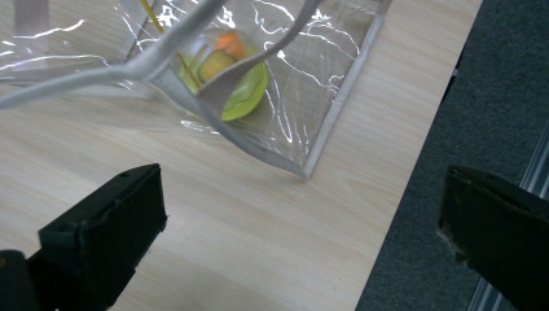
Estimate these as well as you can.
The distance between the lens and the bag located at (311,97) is 30.8 cm.
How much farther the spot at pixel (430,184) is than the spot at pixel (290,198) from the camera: 64.7 cm.
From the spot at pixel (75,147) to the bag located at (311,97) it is 26.7 cm.
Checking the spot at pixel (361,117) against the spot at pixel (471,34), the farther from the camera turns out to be the spot at pixel (471,34).
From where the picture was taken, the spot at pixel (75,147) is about 31.1 cm away.
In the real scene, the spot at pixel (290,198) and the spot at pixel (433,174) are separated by 83.3 cm, point to point.
